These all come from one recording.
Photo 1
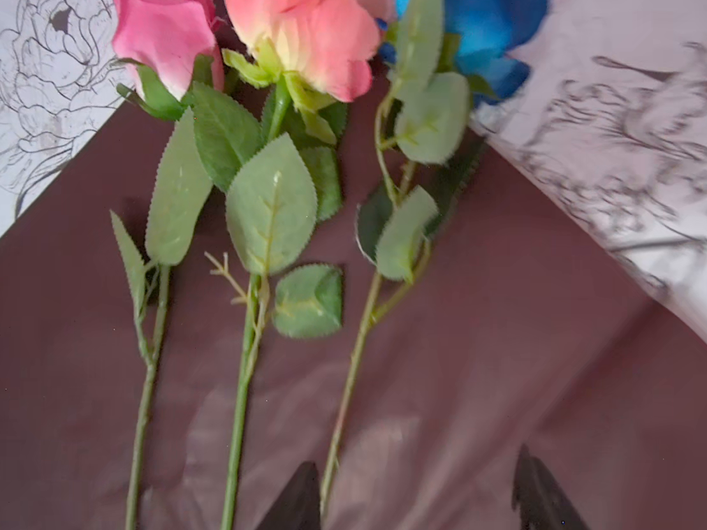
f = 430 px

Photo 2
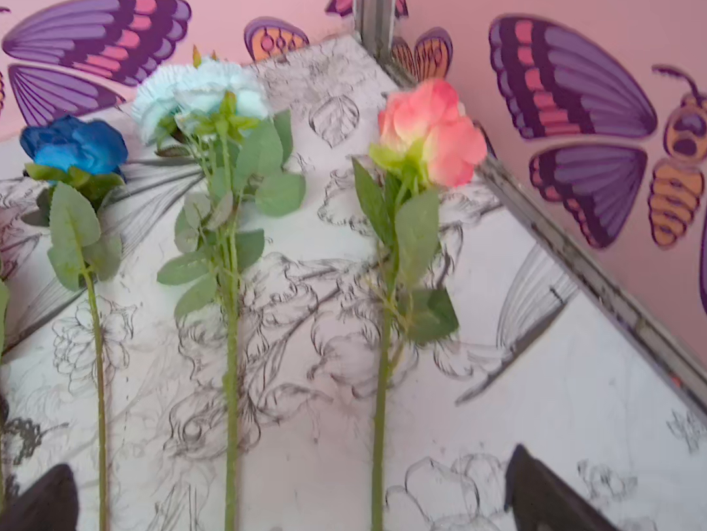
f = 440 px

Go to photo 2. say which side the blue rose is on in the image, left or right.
left
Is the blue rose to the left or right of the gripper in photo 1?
right
